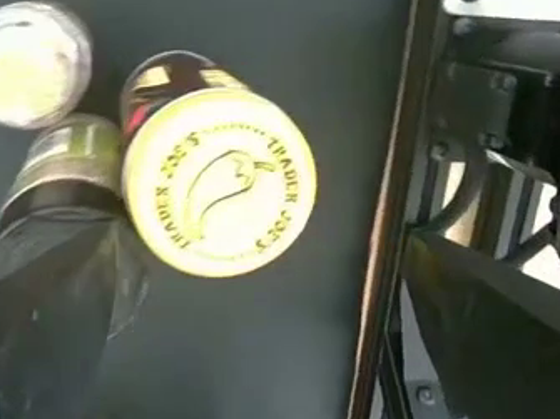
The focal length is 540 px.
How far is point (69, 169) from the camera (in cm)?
16.3
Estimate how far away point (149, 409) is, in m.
0.285
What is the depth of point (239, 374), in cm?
28.8
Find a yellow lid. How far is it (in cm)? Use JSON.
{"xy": [219, 177], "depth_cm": 13.5}
